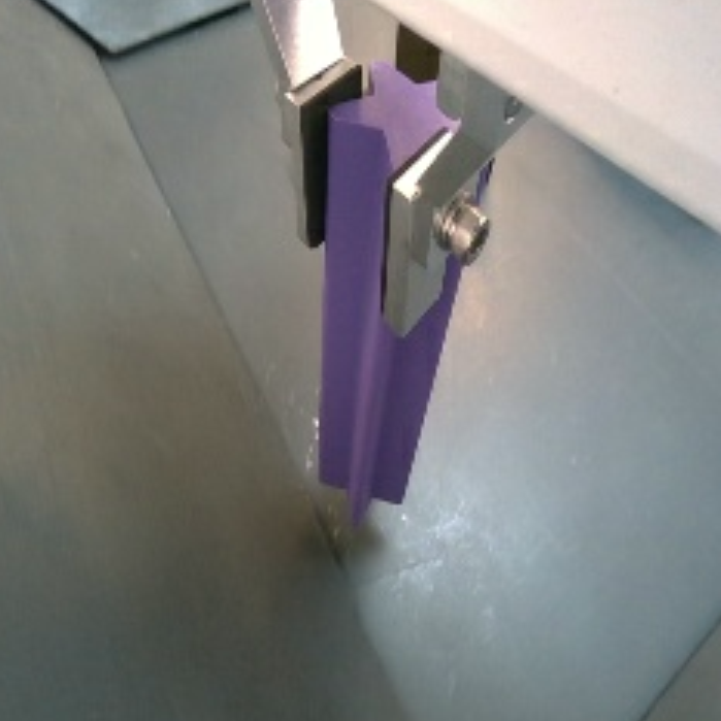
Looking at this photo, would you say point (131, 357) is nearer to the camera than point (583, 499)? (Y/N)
Y
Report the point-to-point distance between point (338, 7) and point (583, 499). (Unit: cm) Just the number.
41.3
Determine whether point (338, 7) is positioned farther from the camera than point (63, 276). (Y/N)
Y
